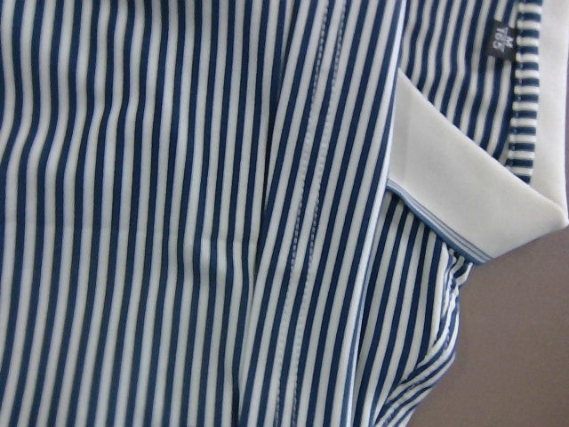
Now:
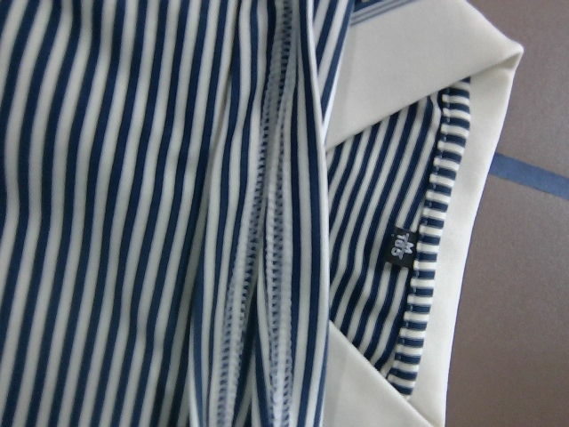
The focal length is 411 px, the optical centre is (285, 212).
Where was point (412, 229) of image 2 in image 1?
[510, 25]
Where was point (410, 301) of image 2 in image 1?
[517, 91]
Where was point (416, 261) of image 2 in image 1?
[518, 54]
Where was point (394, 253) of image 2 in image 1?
[495, 46]
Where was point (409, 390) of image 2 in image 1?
[527, 179]
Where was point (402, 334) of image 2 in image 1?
[513, 123]
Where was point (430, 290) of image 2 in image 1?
[536, 80]
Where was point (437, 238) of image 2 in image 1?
[536, 32]
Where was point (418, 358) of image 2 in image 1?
[532, 145]
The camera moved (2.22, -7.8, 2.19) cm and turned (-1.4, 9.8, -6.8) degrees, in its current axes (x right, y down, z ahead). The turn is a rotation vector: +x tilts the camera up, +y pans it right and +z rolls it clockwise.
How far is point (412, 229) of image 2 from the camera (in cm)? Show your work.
Same point in image 1: (510, 25)
Lens distortion: small
With the camera's turn undone = (510, 25) rotated by (1.4, -9.8, 6.8) degrees = (447, 50)
Parallax in y = 50 - 229 = -179 px
Pixels from centre = 50 - 212 = -162 px
Depth = (focal length · move down - pixels from centre · move ahead) / parallax = (411 · (-7.8) - (-162) · 2.19) / (-179) = (-3205.8 - (-354.78)) / (-179) = -2851.02 / (-179) = 15.9 cm
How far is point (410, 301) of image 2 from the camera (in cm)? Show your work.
Same point in image 1: (517, 91)
Lens distortion: small
With the camera's turn undone = (517, 91) rotated by (1.4, -9.8, 6.8) degrees = (445, 112)
Parallax in y = 112 - 301 = -189 px
Pixels from centre = 112 - 212 = -100 px
Depth = (focal length · move down - pixels from centre · move ahead) / parallax = (411 · (-7.8) - (-100) · 2.19) / (-189) = (-3205.8 - (-219)) / (-189) = -2986.8 / (-189) = 15.8 cm
